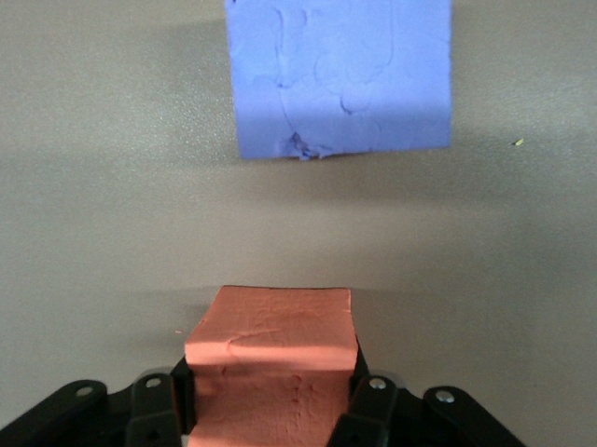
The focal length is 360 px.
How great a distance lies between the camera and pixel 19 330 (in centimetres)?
18.7

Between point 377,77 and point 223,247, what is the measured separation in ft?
0.349

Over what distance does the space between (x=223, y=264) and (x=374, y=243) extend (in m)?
0.073

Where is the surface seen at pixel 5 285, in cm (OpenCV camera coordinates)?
(-15.0, 2.9, 18.1)

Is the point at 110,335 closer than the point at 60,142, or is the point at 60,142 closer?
the point at 60,142

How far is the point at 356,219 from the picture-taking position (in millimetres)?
167

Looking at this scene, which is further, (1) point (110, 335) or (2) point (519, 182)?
(1) point (110, 335)

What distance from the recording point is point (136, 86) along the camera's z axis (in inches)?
6.21

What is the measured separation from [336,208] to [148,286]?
0.328ft

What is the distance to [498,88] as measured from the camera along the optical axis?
15.3cm

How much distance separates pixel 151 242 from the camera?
6.82 inches

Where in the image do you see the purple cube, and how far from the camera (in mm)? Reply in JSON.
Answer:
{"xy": [340, 75], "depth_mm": 100}

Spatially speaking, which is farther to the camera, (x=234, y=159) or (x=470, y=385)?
(x=470, y=385)

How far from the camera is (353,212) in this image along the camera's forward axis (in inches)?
6.57

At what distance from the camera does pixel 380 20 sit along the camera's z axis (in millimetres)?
96

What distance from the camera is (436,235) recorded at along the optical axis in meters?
0.168

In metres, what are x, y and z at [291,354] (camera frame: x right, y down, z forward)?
(-0.003, 0.043, 0.122)

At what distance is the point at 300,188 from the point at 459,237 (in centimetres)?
7.7

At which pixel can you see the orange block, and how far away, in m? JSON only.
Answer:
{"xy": [272, 358], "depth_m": 0.122}
